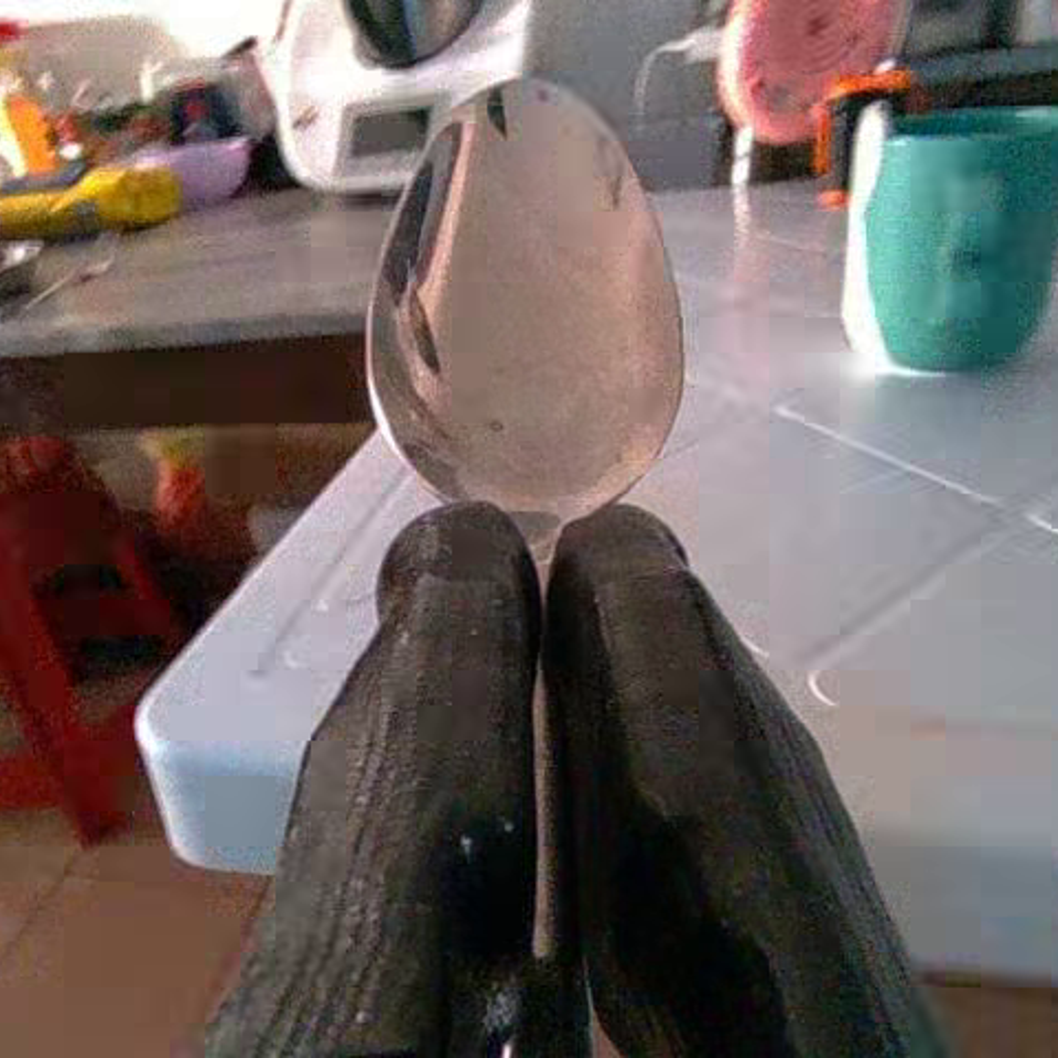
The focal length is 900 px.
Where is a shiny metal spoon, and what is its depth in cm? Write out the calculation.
Position in the image: (523, 307)
Endpoints: (434, 488), (626, 157)
Size in pixels = sqrt((626 - 434)^2 + (488 - 157)^2) = 383 px
Real size: about 5.2 cm
Distance from the camera = focal length * real size / size in pixels = 900 * 5.2 / 383 = 12.2 cm
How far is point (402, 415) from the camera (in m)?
0.12
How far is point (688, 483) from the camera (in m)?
0.30
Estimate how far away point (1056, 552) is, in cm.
23.7
